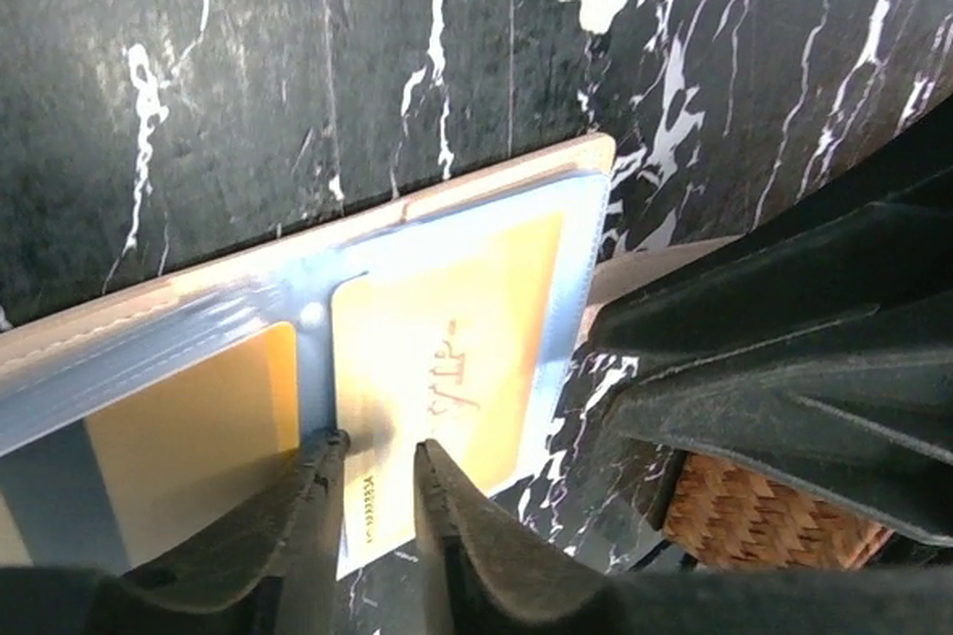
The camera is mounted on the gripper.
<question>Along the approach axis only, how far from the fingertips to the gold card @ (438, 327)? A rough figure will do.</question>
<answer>0.02 meters along the approach axis.</answer>
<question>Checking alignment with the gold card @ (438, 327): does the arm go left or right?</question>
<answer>Right, judging by the image.</answer>
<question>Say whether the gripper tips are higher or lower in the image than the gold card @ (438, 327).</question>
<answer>The gripper tips are lower in the image.</answer>
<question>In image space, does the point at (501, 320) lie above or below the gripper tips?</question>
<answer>The point at (501, 320) appears above the gripper tips in the image.</answer>
